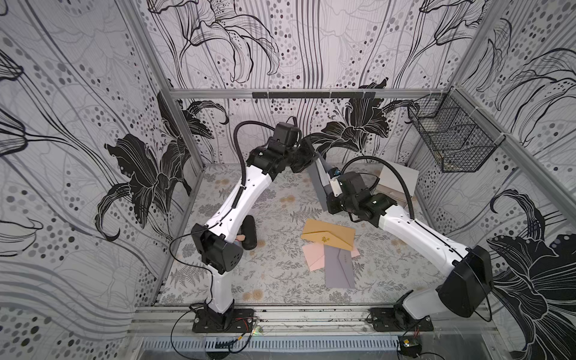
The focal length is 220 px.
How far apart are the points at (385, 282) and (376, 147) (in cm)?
68.7
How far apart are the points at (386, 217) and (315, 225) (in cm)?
49.4
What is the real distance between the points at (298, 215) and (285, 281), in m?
0.297
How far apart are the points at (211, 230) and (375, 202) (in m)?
0.406
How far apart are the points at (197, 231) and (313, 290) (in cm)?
52.9
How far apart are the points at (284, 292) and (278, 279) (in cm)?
5.3
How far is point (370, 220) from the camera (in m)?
0.580
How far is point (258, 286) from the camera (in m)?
0.827
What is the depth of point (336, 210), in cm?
73.1
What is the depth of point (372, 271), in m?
0.861
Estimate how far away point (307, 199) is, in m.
1.086
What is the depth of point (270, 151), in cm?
54.7
